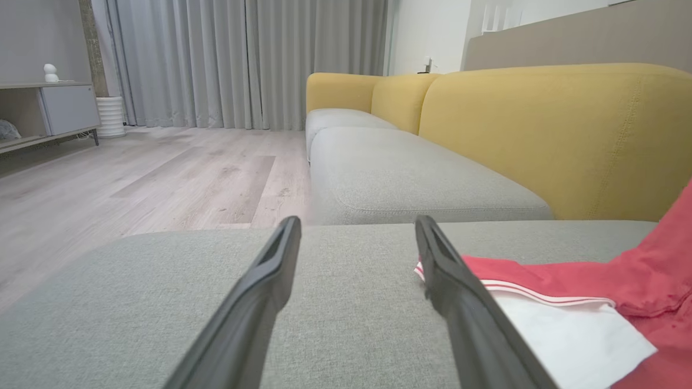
(1) Compute the depth of the spot at pixel (x=239, y=243) in camera coordinates.
A: 782 mm
B: 543 mm
C: 377 mm
D: 262 mm
Solution: C: 377 mm
(2) At what distance from the camera does the spot at pixel (x=608, y=243) appear?
A: 1618 mm
B: 795 mm
C: 391 mm
Solution: C: 391 mm
(3) Who's closer to the camera, the spot at pixel (x=65, y=373) or the spot at pixel (x=351, y=39)?
A: the spot at pixel (x=65, y=373)
B: the spot at pixel (x=351, y=39)
Solution: A: the spot at pixel (x=65, y=373)
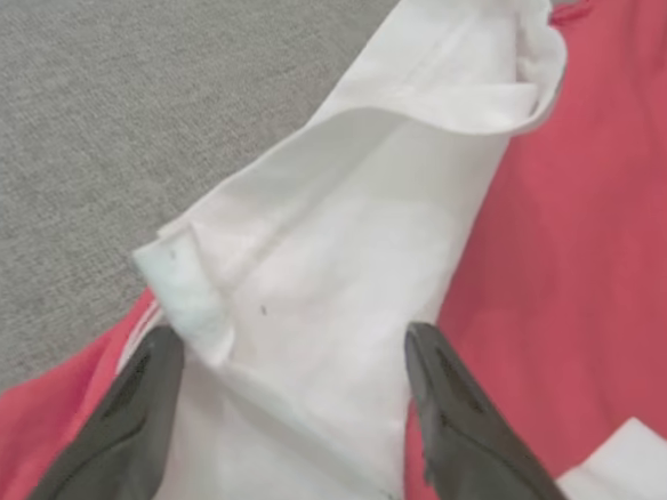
(4) Compute the depth of the spot at pixel (x=213, y=313) in camera coordinates.
A: 47 mm
B: 99 mm
Solution: B: 99 mm
(5) At what distance from the camera does the spot at pixel (x=496, y=296) appear?
A: 150 mm
B: 235 mm
C: 369 mm
Solution: A: 150 mm
(6) Who's closer to the camera, the spot at pixel (x=137, y=14) or the spot at pixel (x=660, y=436)?
A: the spot at pixel (x=660, y=436)
B: the spot at pixel (x=137, y=14)
Solution: A: the spot at pixel (x=660, y=436)
